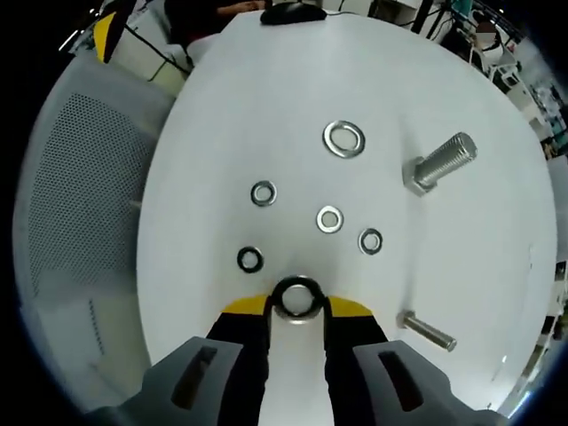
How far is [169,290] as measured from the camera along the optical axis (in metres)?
0.125

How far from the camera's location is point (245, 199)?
13.3cm

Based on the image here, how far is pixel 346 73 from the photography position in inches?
5.94

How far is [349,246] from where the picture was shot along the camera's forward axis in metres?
0.125

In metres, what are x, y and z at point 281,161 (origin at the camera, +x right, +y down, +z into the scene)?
(-0.007, -0.041, 0.137)

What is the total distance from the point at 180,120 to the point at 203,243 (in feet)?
0.424

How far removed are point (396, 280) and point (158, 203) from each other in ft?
0.674

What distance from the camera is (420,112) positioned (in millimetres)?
142

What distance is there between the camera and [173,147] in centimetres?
14.5

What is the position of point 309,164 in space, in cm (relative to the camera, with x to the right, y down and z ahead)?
(1.4, -3.9, 13.5)

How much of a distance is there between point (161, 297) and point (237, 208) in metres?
0.107

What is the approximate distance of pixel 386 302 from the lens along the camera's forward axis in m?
0.117

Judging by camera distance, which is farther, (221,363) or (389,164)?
(389,164)

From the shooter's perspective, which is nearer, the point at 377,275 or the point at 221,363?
the point at 221,363

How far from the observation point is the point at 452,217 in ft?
0.407

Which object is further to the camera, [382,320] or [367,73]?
[367,73]

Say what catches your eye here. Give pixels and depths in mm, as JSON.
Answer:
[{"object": "white tabletop", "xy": [267, 89], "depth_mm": 150}, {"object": "large washer", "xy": [297, 280], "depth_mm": 121}]

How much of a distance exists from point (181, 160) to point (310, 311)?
162 millimetres
